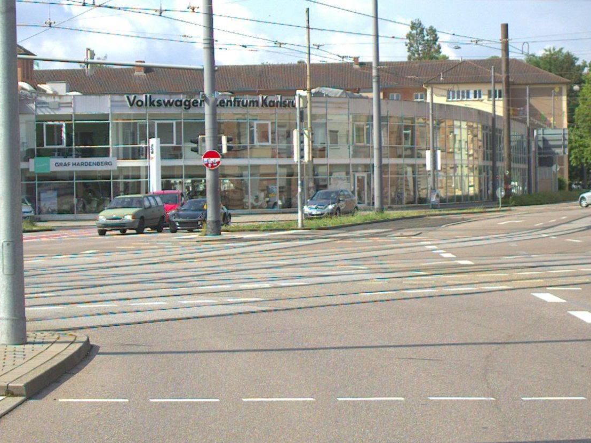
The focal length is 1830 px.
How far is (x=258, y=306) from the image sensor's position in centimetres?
2386

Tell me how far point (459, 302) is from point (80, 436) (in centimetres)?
1310

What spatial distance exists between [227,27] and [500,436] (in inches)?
1851

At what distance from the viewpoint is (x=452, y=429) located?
481 inches

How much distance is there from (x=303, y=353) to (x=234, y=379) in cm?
242

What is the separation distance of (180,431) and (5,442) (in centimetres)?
122

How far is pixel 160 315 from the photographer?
2204cm

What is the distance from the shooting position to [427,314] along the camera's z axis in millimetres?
22373

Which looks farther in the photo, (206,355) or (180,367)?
(206,355)

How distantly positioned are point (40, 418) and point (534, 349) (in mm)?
7194

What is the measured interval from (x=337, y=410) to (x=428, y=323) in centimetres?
797

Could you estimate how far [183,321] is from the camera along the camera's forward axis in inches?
837

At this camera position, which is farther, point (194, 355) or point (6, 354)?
point (194, 355)

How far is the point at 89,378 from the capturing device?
15230 mm

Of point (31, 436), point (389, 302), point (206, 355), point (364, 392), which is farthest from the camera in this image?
point (389, 302)

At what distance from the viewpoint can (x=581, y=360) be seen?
17176mm

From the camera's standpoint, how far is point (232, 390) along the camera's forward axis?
1446cm

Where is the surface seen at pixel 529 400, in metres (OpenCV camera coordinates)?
(1.78, 1.35, 13.93)

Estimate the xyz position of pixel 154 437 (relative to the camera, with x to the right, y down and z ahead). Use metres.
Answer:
(-0.89, 1.36, 11.54)

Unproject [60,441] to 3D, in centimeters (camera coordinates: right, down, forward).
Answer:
(-146, 136, 1135)

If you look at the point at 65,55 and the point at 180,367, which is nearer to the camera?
the point at 180,367

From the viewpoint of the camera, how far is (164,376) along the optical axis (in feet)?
50.4

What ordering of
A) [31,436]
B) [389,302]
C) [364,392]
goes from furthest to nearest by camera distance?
[389,302]
[364,392]
[31,436]
